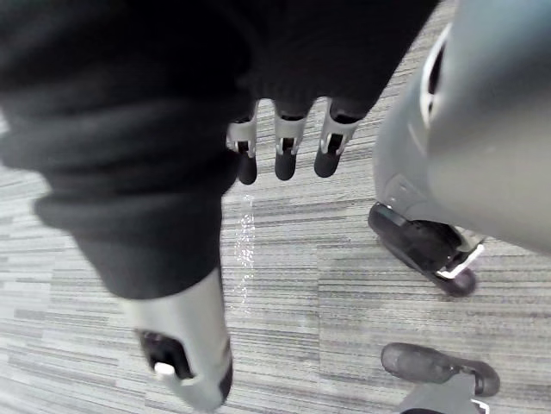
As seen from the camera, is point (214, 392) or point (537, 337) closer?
point (214, 392)

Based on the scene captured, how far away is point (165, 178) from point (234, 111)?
0.02 meters

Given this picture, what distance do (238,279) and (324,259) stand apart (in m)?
0.21

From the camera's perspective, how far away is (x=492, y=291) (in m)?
0.46

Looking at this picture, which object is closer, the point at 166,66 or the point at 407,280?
the point at 166,66

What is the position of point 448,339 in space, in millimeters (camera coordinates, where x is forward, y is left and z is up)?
(474, -330, -224)

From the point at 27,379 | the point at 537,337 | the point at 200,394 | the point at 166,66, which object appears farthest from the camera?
the point at 27,379

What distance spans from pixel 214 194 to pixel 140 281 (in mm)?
28

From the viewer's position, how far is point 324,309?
0.55m

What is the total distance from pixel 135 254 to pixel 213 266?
0.069 ft

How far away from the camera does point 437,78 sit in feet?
0.37

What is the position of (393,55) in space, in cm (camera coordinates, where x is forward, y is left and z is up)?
(7.0, -3.4, 4.3)

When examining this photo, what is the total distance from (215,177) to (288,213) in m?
0.55

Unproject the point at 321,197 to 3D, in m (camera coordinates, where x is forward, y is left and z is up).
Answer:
(0.591, -0.121, 0.046)

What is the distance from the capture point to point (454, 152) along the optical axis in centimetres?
11.2

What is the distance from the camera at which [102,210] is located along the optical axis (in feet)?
0.20

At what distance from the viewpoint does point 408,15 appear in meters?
0.06

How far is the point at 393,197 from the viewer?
267mm

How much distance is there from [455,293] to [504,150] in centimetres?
50.0

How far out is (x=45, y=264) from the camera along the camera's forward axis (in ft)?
2.85

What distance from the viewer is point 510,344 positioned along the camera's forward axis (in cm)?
44.1

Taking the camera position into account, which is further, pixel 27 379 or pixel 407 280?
pixel 27 379

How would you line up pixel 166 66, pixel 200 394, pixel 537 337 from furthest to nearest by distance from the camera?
pixel 537 337 > pixel 200 394 > pixel 166 66
